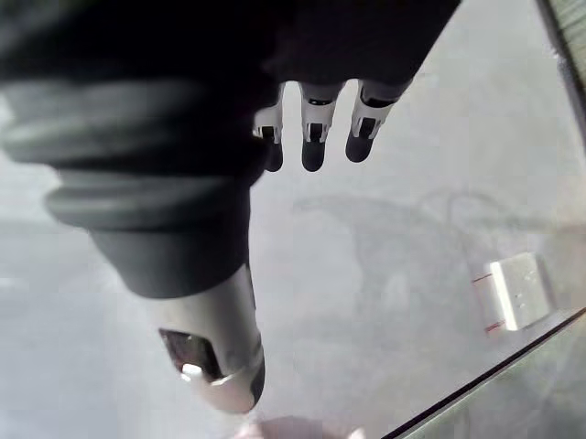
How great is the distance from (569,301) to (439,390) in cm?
30.5

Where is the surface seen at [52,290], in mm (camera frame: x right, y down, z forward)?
(-141, 37, 166)

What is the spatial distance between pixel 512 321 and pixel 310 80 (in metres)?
0.413

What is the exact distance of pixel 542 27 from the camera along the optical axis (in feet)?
1.706

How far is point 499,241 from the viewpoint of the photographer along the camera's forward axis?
36.2 centimetres

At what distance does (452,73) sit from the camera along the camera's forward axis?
39.8 cm

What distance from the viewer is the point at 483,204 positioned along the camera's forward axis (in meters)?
0.364

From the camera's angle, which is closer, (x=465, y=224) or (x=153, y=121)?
(x=153, y=121)

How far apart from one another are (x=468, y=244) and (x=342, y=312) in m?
0.202

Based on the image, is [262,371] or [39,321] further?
[39,321]

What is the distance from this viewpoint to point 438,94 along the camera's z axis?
373 millimetres

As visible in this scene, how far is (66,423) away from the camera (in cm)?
15.6

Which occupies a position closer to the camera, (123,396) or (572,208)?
(123,396)

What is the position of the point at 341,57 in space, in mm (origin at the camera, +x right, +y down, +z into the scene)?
(14, -43, 68)

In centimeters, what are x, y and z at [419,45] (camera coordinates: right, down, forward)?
(3.5, -4.7, 7.0)

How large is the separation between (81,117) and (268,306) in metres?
0.196

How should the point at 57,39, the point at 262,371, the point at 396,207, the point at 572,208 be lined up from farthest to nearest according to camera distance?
the point at 572,208 → the point at 396,207 → the point at 262,371 → the point at 57,39

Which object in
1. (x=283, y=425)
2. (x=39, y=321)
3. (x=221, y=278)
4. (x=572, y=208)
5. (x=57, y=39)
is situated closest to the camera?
(x=57, y=39)

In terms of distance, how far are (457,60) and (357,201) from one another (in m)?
0.320

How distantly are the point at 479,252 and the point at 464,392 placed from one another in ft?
0.530

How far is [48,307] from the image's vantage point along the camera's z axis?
0.164m

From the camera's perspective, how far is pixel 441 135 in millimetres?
358

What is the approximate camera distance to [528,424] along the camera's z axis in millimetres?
315
